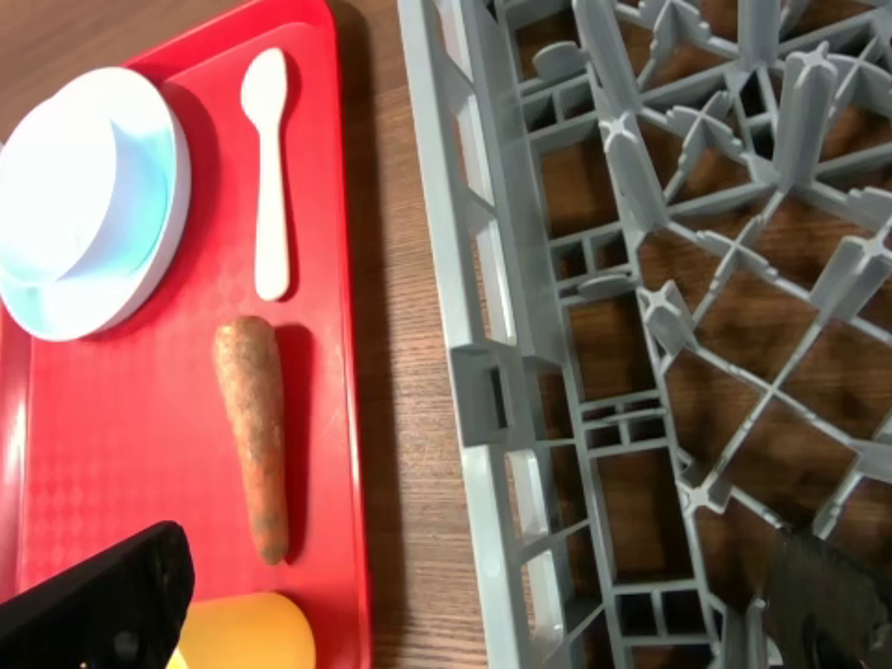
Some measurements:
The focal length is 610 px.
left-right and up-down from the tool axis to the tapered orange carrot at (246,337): left by 11.9 cm; down by 5.8 cm
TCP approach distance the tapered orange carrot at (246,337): 20.5 cm
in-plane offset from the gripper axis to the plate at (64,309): left by 26.9 cm; down by 7.5 cm
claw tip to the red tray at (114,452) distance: 36.5 cm
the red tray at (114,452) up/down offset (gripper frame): down by 15.4 cm
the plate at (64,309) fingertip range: 39.9 cm
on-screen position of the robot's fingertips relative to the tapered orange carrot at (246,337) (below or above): below
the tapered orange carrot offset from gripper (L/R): left by 11.9 cm
